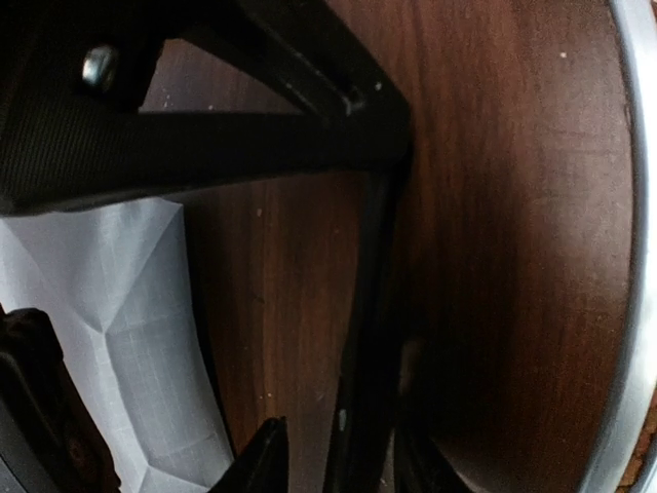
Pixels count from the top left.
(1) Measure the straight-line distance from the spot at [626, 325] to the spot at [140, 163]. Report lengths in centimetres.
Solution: Around 10.1 cm.
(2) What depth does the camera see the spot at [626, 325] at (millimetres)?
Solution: 62 mm, roughly.
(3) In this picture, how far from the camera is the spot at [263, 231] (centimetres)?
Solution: Roughly 12.5 cm.
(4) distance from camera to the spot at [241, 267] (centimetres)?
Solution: Close to 13.4 cm.
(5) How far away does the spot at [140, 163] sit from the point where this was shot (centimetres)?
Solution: About 3.9 cm.
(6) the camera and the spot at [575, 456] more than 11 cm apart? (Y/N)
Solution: N
